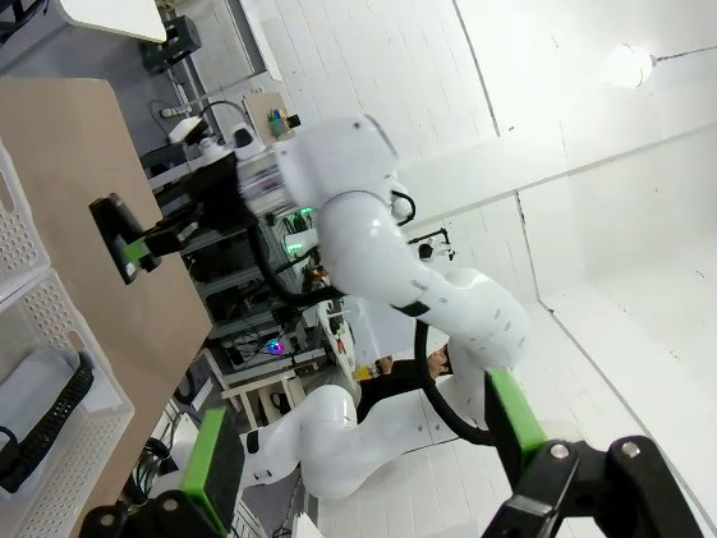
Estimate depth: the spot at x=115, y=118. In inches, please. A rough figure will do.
Approx. 32 inches.
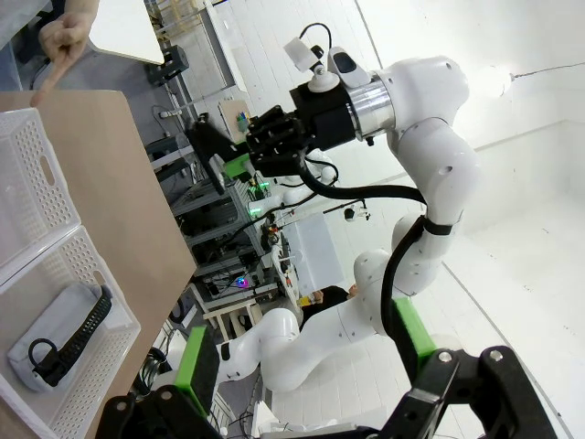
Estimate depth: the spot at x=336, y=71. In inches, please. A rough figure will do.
Approx. 15 inches.
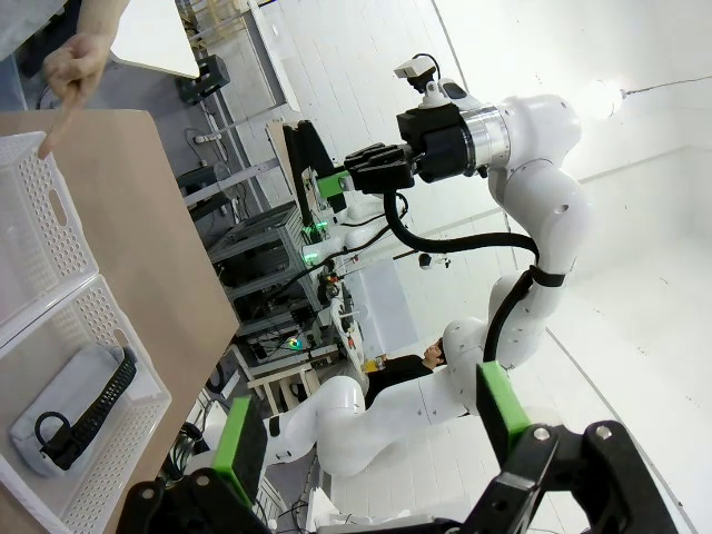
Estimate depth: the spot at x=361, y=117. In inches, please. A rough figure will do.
Approx. 154 inches.
